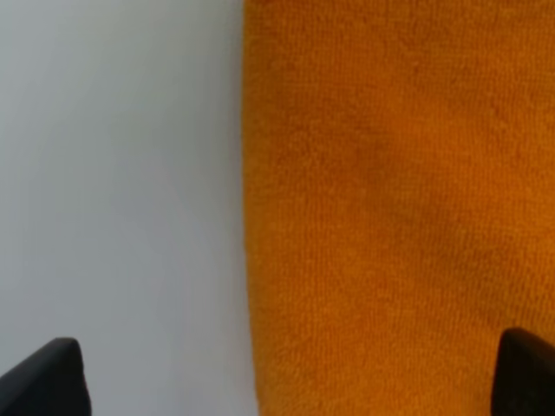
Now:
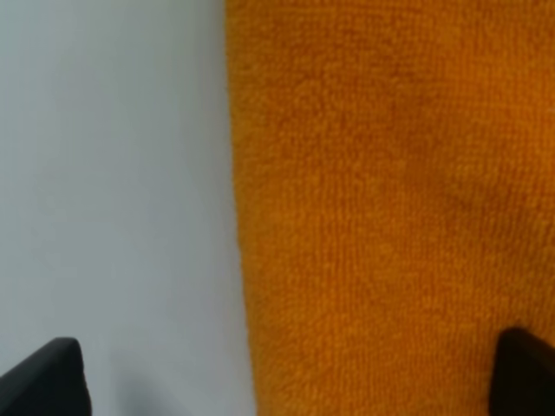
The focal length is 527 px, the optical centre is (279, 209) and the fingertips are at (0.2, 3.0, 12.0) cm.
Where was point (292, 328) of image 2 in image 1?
[282, 308]
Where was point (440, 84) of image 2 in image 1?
[388, 135]
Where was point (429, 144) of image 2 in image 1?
[382, 176]
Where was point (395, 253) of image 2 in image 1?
[358, 255]
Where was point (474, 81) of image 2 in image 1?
[411, 134]
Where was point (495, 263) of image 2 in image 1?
[431, 265]
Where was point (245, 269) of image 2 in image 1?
[249, 265]
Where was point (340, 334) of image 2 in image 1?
[317, 313]
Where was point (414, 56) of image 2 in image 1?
[370, 116]
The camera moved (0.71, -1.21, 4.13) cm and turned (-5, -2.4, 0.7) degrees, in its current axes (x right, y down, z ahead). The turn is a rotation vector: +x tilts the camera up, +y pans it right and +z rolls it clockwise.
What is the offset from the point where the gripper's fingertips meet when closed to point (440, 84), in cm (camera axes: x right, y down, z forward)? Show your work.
Match in image 1: (388, 135)
Lens distortion: small, but the shift is too small to rely on once the turn is undone
Depth by eye ≈ 10.6 cm
Right of the camera = (x - centre x) × depth / focal length = (440 - 279) × 10.6 / 527 = 3.2 cm
Down from the camera = (y - centre y) × depth / focal length = (84 - 209) × 10.6 / 527 = -2.5 cm
From the fingertips = (right, down, depth) - fingertips = (3.2, -2.5, 10.6) - (0.2, 3.0, 12.0) = (3.0, -5.5, -1.4) cm
Between the fingers? no
